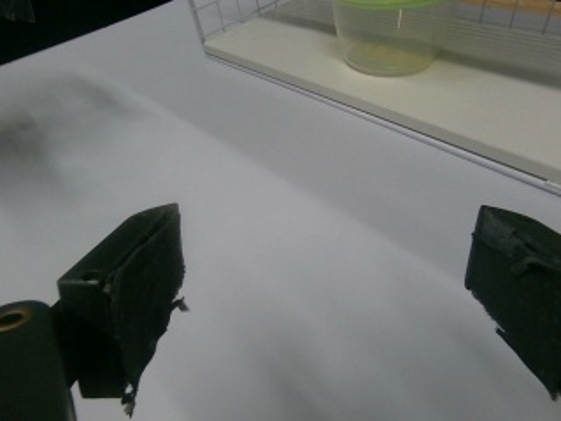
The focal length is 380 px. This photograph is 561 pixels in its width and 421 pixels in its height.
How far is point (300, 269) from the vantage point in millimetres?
194

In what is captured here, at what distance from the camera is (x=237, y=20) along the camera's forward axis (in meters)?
0.449

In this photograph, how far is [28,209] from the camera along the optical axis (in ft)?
0.861

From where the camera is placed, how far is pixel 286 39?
365 millimetres

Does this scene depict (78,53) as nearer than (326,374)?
No

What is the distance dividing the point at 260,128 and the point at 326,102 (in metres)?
0.057

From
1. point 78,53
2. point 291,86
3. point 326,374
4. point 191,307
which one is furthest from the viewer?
point 78,53

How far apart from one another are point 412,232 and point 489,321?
5.7 centimetres

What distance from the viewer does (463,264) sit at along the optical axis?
0.598 ft

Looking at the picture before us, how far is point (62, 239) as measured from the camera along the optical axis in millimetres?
236

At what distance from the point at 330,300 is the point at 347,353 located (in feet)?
0.086

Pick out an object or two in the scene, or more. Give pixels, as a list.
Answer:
- green lid (381, 2)

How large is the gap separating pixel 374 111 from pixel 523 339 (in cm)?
21.6

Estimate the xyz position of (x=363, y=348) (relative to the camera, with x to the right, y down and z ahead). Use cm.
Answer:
(3.6, 5.9, 16.1)

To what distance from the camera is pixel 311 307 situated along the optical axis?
0.585 ft

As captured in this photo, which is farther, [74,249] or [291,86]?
[291,86]

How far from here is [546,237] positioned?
0.075m

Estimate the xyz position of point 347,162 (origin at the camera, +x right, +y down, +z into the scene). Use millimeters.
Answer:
(44, -31, 247)
